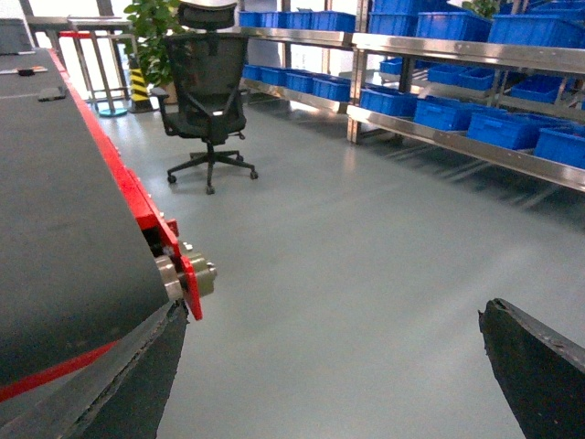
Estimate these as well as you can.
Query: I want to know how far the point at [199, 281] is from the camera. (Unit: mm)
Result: 510 mm
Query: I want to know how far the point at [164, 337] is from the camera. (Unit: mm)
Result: 84 mm
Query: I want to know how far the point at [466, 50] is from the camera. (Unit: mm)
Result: 2195 mm
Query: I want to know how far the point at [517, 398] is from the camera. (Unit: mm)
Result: 88 mm
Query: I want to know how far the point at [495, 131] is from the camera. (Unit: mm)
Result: 2277 mm
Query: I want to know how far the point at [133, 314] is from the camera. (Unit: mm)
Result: 463 mm
